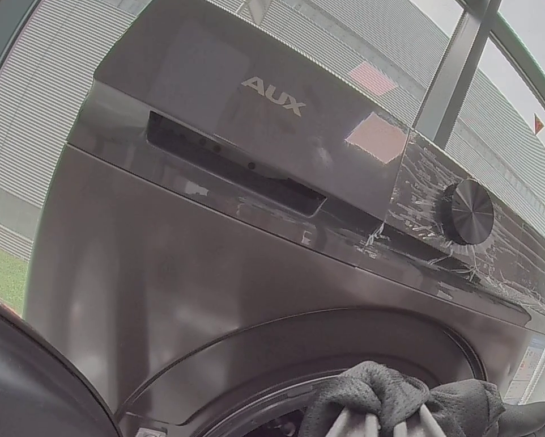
Q: Depth ordering question: the surface at [397, 53] in front of the surface at [145, 28] relative to the camera?
A: No.
Q: Does the surface at [493, 78] appear closer to the camera than the surface at [181, 89] in this picture?
A: No.
Q: camera to the surface at [333, 198] distance pls
Use inches.
A: 7.7
Q: Is the surface at [318, 122] nearer to the point the photo was taken from than the surface at [518, 26]?
A: Yes.
